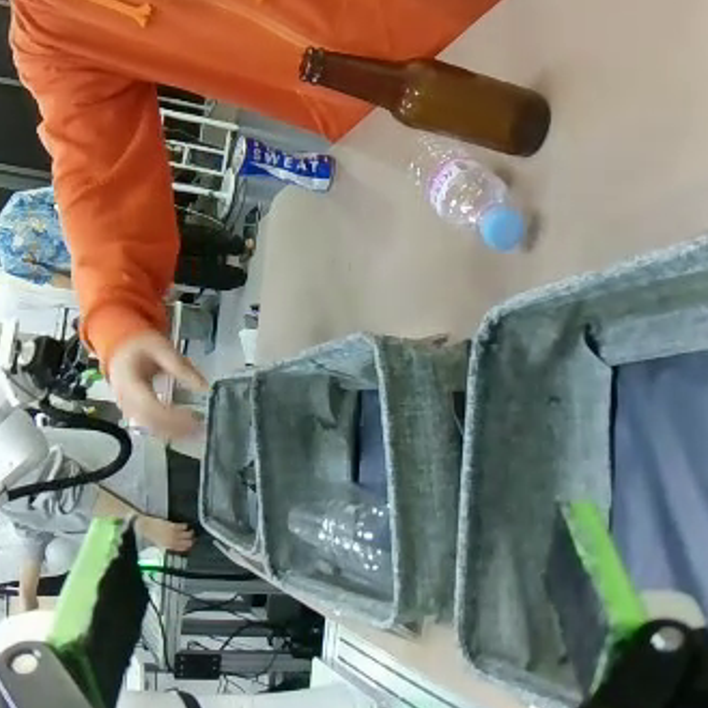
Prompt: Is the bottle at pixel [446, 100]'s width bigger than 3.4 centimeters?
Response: yes

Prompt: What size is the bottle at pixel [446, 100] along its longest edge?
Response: 19.1 centimeters

